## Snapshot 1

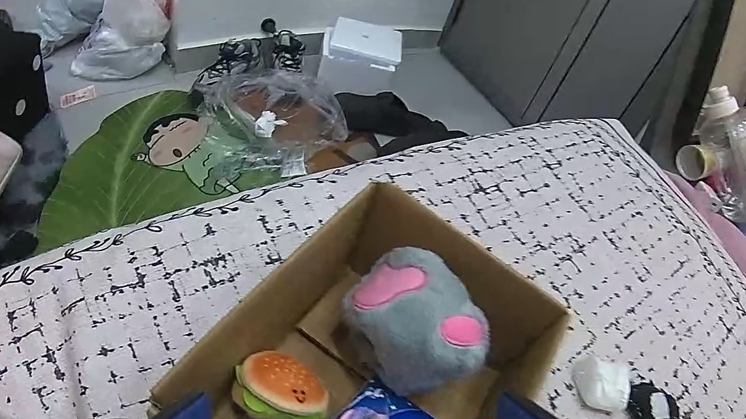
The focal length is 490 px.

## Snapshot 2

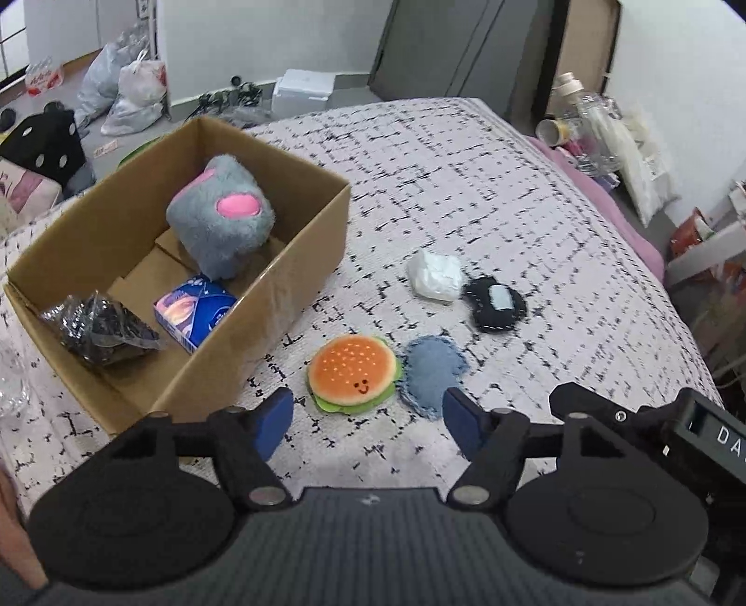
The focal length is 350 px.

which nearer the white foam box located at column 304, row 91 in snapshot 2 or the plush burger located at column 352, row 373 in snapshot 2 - the plush burger
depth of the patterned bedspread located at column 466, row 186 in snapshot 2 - 38.0 centimetres
